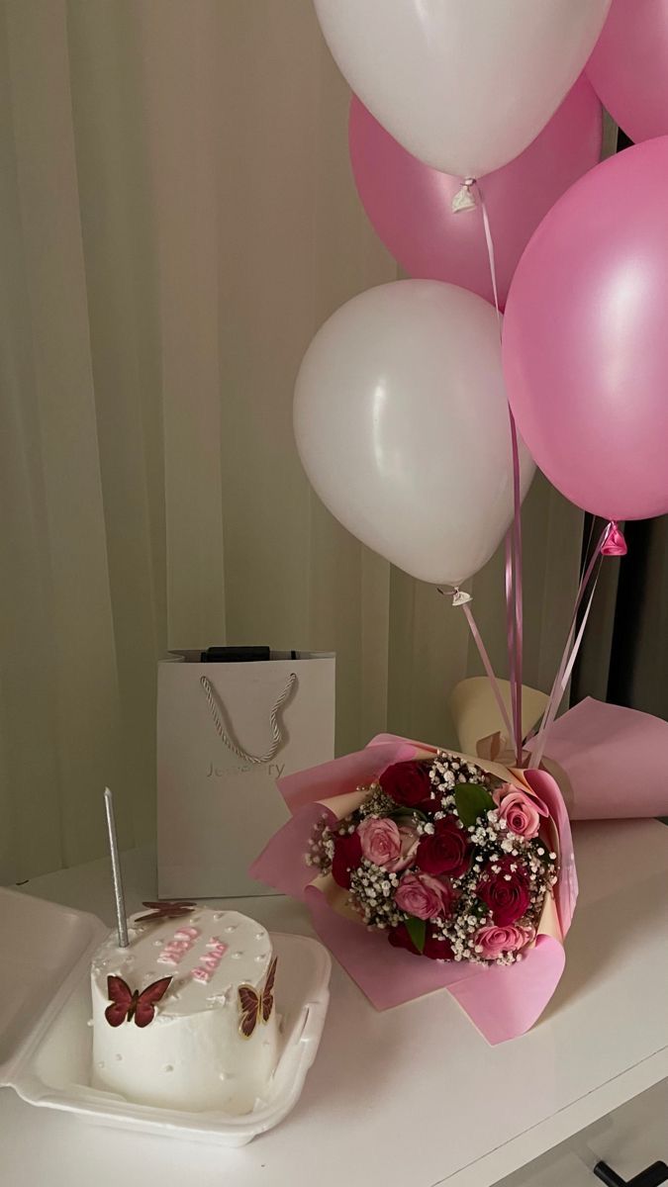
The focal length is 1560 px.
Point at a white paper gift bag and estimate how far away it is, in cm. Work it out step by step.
Position in the image: (232, 761)
Endpoints: (179, 896), (275, 652)
Span in the image = √((275 - 179)² + (896 - 652)²) = 262 px
True span ≈ 22.9 cm
Depth = focal length × true span / span in the image = 1560 × 22.9 / 262 = 136.4 cm
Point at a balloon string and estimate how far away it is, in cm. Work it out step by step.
Position in the image: (514, 532)
Endpoints: (476, 180), (519, 765)
Span in the image = √((519 - 476)² + (765 - 180)²) = 587 px
True span ≈ 52.4 cm
Depth = focal length × true span / span in the image = 1560 × 52.4 / 587 = 139.3 cm
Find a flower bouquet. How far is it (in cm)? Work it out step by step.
Position in the image: (431, 877)
Endpoints: (284, 779), (562, 960)
Span in the image = √((562 - 284)² + (960 - 779)²) = 332 px
True span ≈ 26.7 cm
Depth = focal length × true span / span in the image = 1560 × 26.7 / 332 = 125.5 cm
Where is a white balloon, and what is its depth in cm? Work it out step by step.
Position in the image: (412, 427)
Endpoints: (383, 285), (442, 580)
Span in the image = √((442 - 383)² + (580 - 285)²) = 301 px
True span ≈ 23.6 cm
Depth = focal length × true span / span in the image = 1560 × 23.6 / 301 = 122.3 cm
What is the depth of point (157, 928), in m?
1.156
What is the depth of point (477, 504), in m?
1.242
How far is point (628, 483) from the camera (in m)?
1.146
